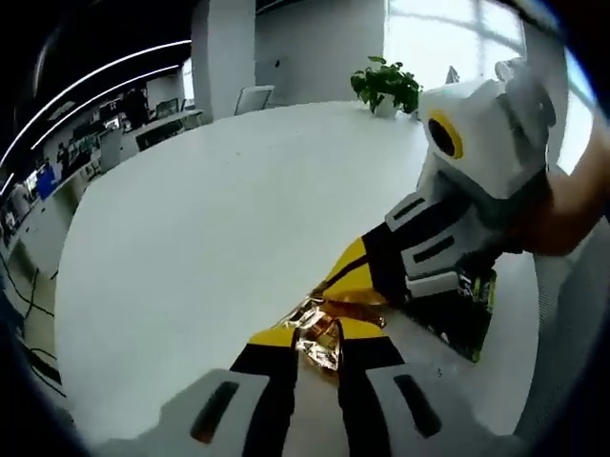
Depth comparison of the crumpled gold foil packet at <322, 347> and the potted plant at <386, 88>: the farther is the potted plant.
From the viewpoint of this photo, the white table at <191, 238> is 209 mm away.
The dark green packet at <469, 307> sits 131 mm from the camera.
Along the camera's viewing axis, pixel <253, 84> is 2397 mm out.
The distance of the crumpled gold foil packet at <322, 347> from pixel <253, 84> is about 3320 mm.
